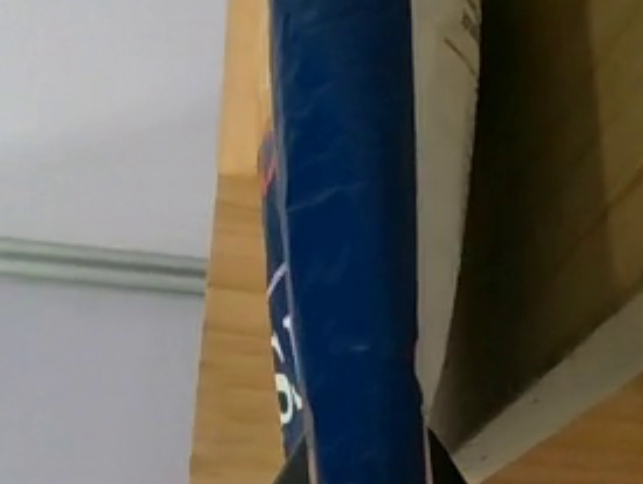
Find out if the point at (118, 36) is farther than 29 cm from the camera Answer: yep
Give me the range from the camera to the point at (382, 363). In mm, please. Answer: Roughly 91 mm.
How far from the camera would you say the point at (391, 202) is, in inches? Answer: Approximately 3.8 in.
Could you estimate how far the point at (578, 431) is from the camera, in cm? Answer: Somewhere near 41.8 cm.
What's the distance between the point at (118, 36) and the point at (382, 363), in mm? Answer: About 595 mm, straight-line.
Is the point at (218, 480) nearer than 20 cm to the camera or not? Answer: nope
